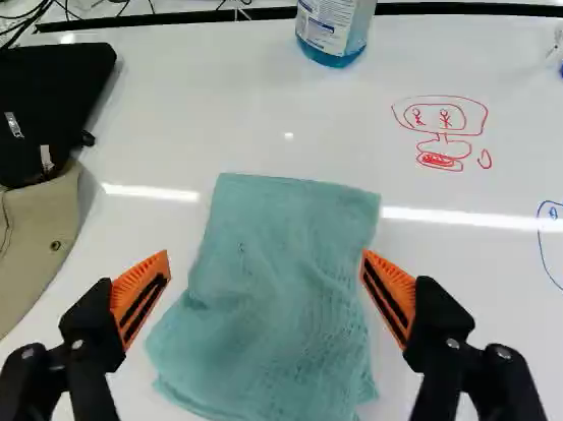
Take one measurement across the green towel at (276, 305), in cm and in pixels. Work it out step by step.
True size ≈ 16.9 cm
Opposite edges: (175, 303), (360, 307)
Size in pixels = √((360 - 175)² + (307 - 303)²) = 185 px
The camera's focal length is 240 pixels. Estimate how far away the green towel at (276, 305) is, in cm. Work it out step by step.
Depth = focal length × true size / size in pixels = 240 × 16.9 / 185 = 21.9 cm
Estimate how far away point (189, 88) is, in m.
0.377
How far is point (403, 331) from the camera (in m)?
0.124
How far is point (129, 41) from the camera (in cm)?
44.4
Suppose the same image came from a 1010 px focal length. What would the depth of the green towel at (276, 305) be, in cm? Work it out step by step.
Depth = focal length × true size / size in pixels = 1010 × 16.9 / 185 = 92.3 cm
